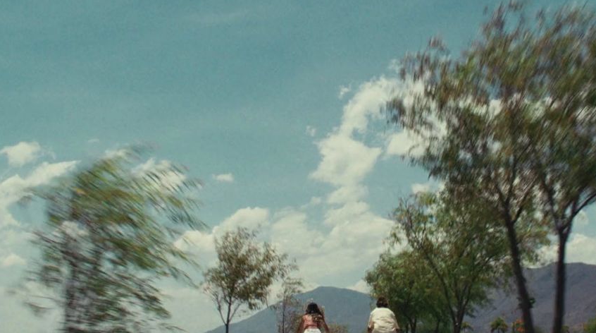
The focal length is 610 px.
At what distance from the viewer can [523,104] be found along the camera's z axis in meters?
14.0

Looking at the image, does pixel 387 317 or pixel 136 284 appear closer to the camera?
pixel 136 284

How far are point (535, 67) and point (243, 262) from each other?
15.7 meters

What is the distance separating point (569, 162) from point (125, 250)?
9686 millimetres

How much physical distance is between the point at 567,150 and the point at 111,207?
976 cm

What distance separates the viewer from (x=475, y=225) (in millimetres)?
18900

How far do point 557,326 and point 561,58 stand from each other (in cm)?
643

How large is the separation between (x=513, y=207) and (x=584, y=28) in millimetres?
5243

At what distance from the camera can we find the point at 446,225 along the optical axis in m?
29.1

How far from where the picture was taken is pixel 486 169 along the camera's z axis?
15.3 metres

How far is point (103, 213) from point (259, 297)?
16.1 m

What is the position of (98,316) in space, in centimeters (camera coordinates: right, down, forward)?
(-331, 253, 1078)

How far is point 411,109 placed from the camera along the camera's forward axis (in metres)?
16.3

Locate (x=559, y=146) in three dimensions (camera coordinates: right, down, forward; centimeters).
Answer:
(603, -48, 1357)

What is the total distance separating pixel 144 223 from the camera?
1131cm

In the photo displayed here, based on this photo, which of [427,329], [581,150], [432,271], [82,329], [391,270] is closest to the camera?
[82,329]

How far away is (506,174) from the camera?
15.2 m

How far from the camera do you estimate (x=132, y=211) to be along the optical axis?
36.8 feet

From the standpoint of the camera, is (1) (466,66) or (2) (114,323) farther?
(1) (466,66)

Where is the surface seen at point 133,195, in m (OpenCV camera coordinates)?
(-2.83, 0.53, 11.27)

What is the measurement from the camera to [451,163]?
15744 millimetres

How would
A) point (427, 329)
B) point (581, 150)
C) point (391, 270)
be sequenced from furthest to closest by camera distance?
point (427, 329), point (391, 270), point (581, 150)

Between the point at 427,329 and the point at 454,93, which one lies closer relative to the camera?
the point at 454,93
